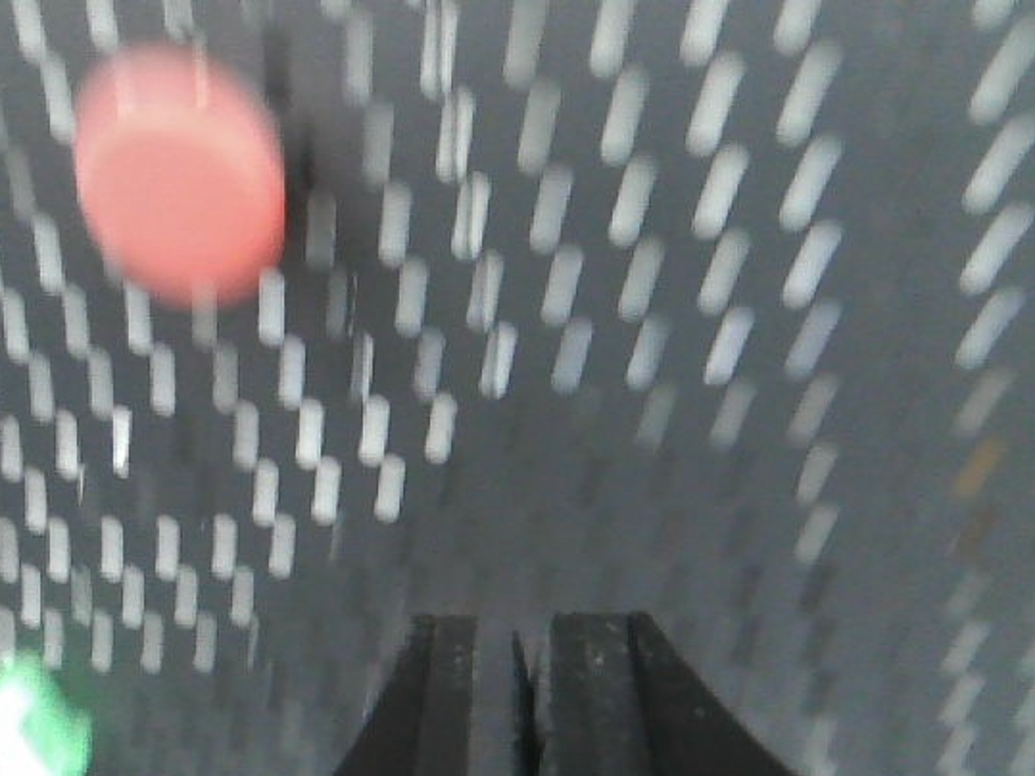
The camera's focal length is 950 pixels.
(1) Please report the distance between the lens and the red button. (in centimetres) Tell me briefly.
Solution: From the lens, the red button is about 17.1 cm away.
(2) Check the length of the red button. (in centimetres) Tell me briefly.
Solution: Measured along its longest side, the red button is about 5.2 cm.
